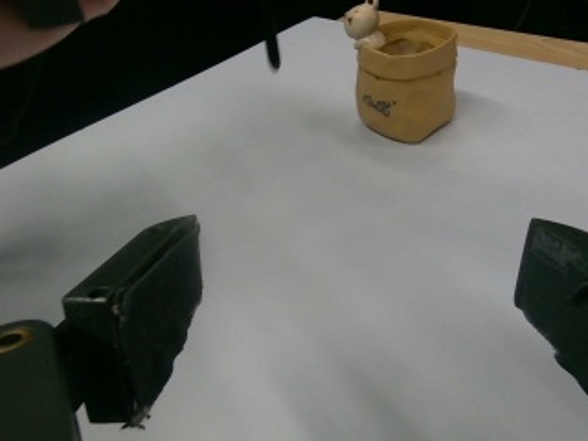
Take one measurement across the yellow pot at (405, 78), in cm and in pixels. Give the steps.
True span ≈ 7.6 cm
Edges: (357, 71), (454, 71)
Apparent span = 454 - 357 = 97 px
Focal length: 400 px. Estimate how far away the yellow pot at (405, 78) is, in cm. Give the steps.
Depth = focal length × true span / apparent span = 400 × 7.6 / 97 = 31.3 cm
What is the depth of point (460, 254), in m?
0.245
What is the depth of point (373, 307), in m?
0.231
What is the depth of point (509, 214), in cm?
25.9
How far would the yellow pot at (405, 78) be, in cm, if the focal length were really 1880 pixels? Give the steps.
Depth = focal length × true span / apparent span = 1880 × 7.6 / 97 = 147.3 cm
